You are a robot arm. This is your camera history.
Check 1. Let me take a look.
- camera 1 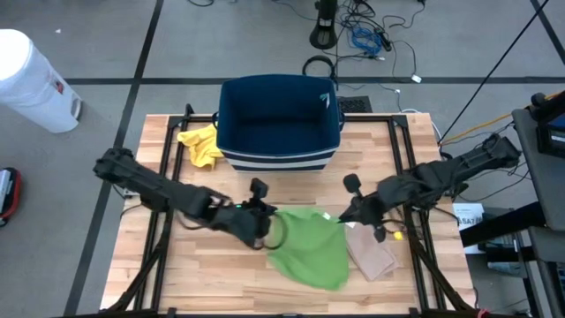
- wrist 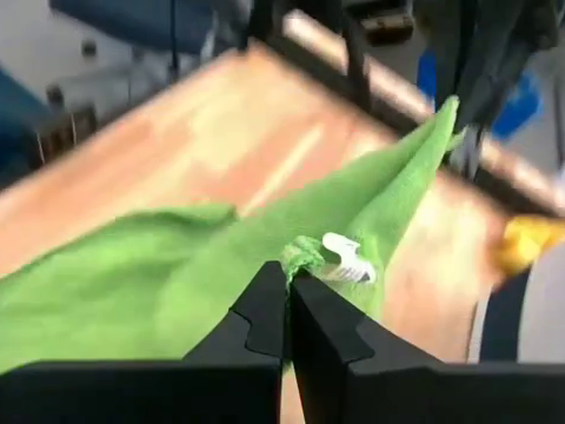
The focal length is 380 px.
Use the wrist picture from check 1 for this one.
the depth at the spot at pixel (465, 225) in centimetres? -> roughly 59.6 cm
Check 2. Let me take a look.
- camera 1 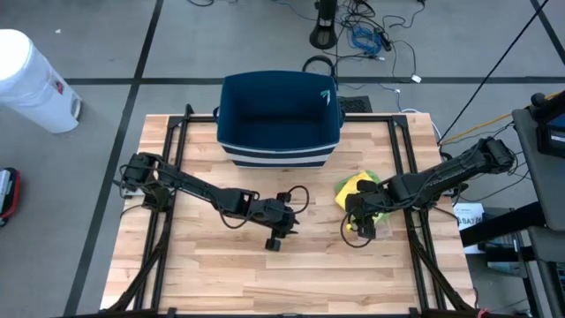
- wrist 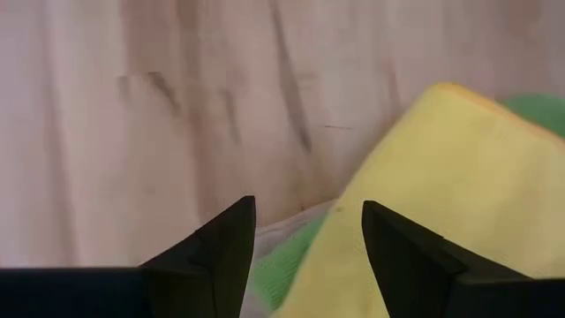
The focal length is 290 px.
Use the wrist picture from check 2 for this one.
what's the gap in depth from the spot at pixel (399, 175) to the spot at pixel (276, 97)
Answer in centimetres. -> roughly 4.1 cm
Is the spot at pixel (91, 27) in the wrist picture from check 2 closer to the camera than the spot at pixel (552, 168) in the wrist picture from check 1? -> yep
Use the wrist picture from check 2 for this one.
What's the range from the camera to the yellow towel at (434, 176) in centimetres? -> roughly 13.7 cm
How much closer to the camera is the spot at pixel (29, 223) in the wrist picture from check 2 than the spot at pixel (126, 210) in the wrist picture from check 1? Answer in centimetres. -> 19.0 cm
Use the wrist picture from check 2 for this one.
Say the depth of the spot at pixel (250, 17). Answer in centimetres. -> roughly 18.1 cm
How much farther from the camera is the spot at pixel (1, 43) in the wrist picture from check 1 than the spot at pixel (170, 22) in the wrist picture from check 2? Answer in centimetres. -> 132.4 cm
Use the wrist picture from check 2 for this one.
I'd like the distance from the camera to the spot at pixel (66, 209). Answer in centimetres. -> roughly 19.2 cm
